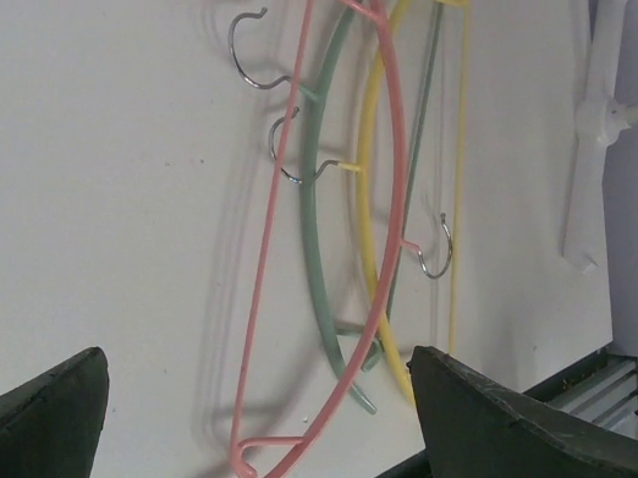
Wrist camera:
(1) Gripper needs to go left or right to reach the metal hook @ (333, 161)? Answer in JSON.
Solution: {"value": "right"}
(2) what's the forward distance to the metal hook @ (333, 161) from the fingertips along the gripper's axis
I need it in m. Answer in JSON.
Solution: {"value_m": 0.239}
